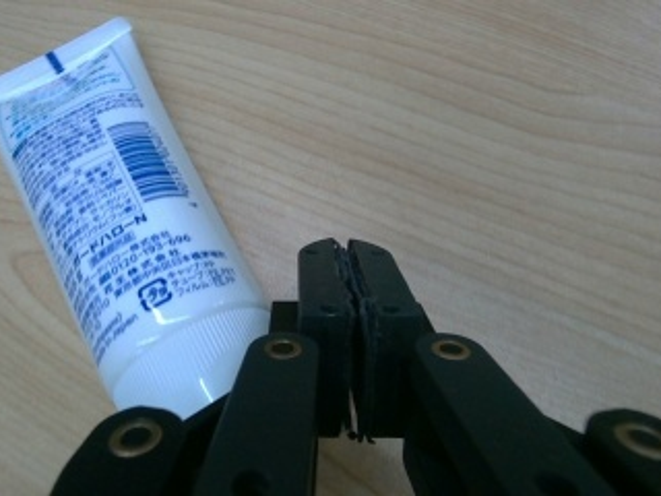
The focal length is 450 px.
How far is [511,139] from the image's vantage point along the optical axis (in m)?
0.15

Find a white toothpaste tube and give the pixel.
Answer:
(112, 220)

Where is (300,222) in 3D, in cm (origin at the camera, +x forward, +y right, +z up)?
(13.6, -0.9, 0.8)

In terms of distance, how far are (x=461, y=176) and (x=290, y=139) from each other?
0.182ft

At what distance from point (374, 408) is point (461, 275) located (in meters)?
0.06

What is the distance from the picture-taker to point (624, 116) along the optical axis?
148mm

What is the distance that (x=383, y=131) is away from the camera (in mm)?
148

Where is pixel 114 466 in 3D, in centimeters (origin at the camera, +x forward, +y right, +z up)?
(5.0, -2.5, -2.5)

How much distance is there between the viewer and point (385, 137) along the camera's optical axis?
0.15 metres

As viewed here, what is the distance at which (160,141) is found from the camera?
136mm

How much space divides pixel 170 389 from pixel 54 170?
0.08 m

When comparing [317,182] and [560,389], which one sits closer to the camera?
[560,389]

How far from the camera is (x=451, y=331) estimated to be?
123 mm

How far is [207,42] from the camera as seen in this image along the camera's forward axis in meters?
0.16

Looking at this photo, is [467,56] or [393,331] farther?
[467,56]

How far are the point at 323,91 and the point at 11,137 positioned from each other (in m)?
0.10

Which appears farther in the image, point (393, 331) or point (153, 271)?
point (153, 271)

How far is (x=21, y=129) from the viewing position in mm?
136
